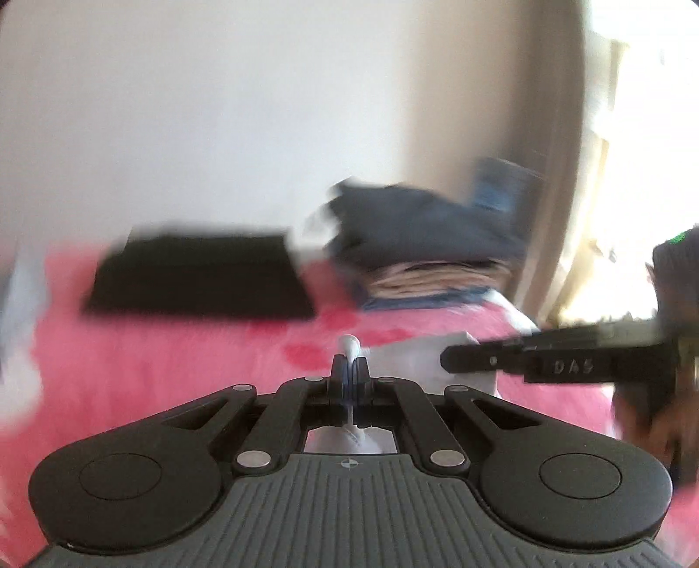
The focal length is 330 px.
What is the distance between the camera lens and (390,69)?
1.051 metres

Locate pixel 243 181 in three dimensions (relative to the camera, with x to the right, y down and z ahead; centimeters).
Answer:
(-40.5, -37.6, 113.0)

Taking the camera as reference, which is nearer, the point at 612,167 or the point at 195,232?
the point at 195,232

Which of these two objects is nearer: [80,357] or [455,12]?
[80,357]

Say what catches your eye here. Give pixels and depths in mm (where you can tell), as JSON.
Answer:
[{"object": "white garment", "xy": [419, 354]}, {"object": "pink flowered blanket", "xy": [174, 358], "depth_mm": 275}, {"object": "folded black garment", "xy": [196, 280], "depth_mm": 370}]

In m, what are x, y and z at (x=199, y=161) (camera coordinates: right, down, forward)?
(-0.558, -0.445, 1.041)

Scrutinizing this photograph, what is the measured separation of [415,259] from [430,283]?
2.30 inches

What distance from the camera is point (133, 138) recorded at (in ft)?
2.985

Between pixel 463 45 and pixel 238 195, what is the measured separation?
3.686 feet

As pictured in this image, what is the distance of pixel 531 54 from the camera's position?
42.94 inches

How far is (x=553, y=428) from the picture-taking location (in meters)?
0.062

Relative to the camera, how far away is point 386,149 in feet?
3.999

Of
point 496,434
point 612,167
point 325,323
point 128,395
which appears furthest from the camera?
point 612,167

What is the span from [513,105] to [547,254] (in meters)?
0.709

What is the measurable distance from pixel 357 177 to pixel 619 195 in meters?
1.375

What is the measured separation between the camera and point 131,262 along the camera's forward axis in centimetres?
35.5

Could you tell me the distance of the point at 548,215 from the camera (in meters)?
1.214

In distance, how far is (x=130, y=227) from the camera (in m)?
1.050
